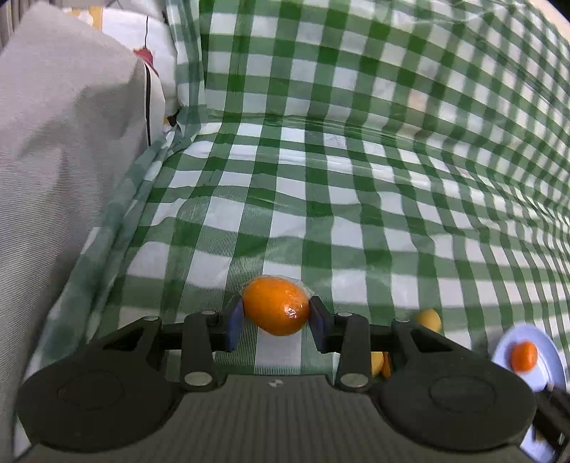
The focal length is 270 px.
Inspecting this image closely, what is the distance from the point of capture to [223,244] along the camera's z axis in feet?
0.74

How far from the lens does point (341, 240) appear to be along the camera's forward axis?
0.25 meters

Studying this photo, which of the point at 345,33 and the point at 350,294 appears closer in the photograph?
the point at 350,294

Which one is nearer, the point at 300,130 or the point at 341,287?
the point at 341,287

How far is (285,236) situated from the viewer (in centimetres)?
24.0

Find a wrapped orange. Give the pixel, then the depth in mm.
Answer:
(274, 307), 134 mm

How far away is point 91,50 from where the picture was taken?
14.4 centimetres

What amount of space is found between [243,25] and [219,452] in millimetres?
392

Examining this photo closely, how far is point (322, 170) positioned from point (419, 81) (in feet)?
0.72

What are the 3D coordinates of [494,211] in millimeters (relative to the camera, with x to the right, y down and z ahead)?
(348, -42, 319)

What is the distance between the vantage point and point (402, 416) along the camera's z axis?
0.04 m

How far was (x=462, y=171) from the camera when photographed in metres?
0.37

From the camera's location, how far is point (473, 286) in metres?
0.23

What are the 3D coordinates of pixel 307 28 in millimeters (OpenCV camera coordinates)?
(38, -274, 267)

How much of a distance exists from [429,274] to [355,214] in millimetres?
102

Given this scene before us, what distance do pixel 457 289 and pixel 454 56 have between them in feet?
1.11

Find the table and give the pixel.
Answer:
(321, 213)

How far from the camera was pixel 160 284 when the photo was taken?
0.626 feet

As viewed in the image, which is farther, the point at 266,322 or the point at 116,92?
the point at 116,92
